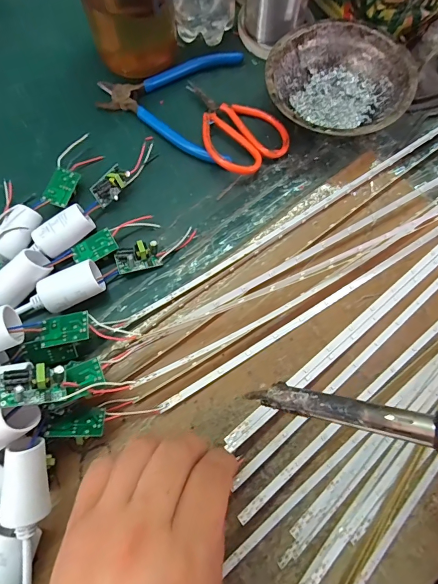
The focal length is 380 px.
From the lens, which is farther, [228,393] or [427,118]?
[427,118]

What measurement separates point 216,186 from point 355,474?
0.833ft

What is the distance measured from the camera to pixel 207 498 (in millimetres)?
180

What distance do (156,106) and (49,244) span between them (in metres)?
0.179

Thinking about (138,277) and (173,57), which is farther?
(173,57)

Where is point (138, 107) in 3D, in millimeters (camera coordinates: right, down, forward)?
(-76, -175, 356)

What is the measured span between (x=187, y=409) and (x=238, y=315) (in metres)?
0.080

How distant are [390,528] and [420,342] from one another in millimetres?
132

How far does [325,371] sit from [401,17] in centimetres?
34.4

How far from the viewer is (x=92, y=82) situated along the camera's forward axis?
14.58 inches

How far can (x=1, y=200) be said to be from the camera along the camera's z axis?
32.8 cm

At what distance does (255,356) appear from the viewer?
28.6cm

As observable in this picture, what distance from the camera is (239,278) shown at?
11.95 inches

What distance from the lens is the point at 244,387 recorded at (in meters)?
0.279

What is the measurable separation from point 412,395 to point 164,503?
0.196 meters

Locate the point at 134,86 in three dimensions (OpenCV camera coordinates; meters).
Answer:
(-0.081, -0.198, 0.362)

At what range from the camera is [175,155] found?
1.139 feet

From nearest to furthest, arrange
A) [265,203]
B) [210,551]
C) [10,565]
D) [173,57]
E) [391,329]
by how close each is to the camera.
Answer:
[210,551], [10,565], [391,329], [265,203], [173,57]

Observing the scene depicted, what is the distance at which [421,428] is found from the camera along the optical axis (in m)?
0.178

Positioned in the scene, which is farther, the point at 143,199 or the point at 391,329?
the point at 143,199

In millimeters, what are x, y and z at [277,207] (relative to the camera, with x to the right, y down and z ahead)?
(52, -75, 331)

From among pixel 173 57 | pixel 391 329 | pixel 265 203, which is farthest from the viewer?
pixel 173 57

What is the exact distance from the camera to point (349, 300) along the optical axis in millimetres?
301
